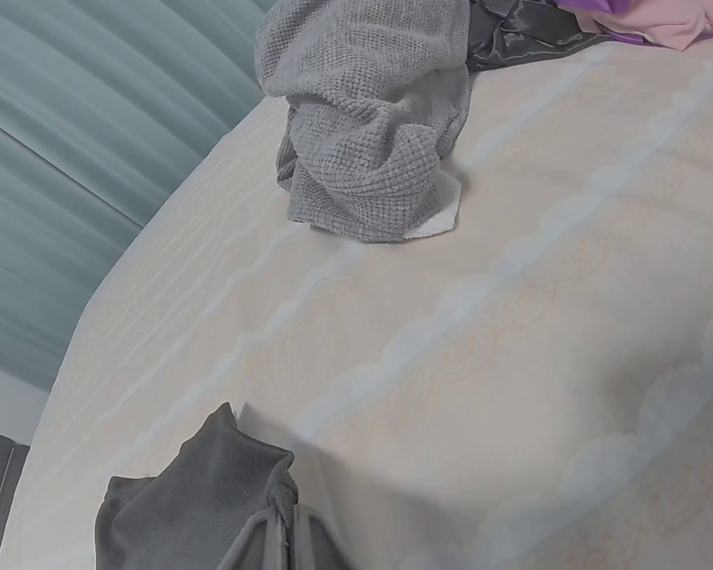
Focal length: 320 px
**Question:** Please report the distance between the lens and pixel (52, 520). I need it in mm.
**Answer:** Approx. 226 millimeters.

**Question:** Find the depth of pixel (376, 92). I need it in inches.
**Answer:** Approx. 6.2 inches.

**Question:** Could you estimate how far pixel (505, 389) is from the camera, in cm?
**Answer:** Approx. 10.2 centimeters.

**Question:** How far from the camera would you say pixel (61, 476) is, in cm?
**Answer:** Approx. 27.7 centimeters.

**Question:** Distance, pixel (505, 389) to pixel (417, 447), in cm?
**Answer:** Approx. 3.5 centimeters.

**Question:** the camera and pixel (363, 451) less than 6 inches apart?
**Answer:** Yes.

